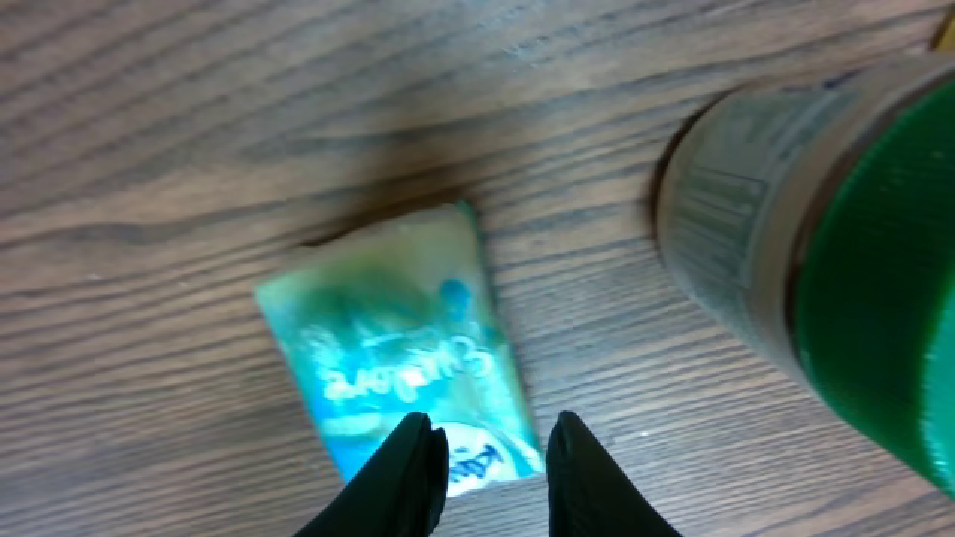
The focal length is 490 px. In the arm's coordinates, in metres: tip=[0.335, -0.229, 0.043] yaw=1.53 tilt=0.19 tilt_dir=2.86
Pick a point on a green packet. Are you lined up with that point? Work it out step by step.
Green packet: pixel (379, 308)
Spot straight below the gripper: (470, 379)
Gap right in the picture ≈ -0.022 m
Gap up in the picture ≈ 0.018 m
Picture right, in the arm's axes = (cos(yaw), sin(yaw)) = (cos(1.53), sin(1.53)) = (0.041, 0.999)
Picture up, in the arm's axes = (-sin(yaw), cos(yaw)) = (-0.999, 0.041)
Move = gap right × picture right + gap up × picture up = -0.022 × (0.041, 0.999) + 0.018 × (-0.999, 0.041) = (-0.019, -0.021) m
Goal = tip + move = (0.335, -0.229) + (-0.019, -0.021) = (0.316, -0.250) m
Length of the move = √((-0.019)² + (-0.021)²) = 0.028 m
Lined up (within 0.02 m)? 0.028 ≥ 0.02, so no
